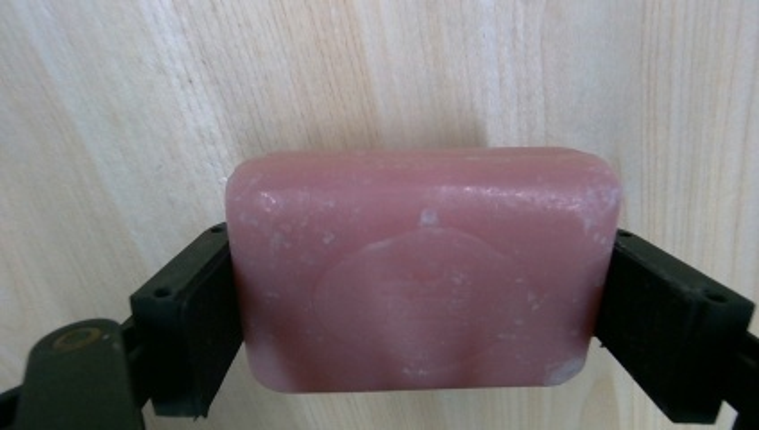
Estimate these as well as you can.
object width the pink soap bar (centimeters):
5.1
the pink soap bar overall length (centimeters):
7.4
